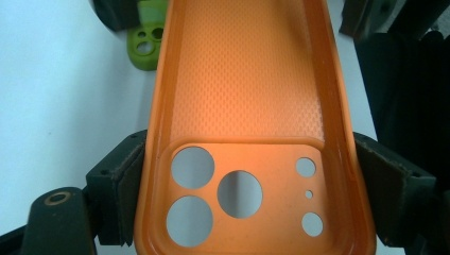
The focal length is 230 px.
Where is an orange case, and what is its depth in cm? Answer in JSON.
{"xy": [249, 80], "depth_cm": 9.2}
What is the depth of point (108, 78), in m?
0.194
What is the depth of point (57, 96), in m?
0.186
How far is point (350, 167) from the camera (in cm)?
7.4
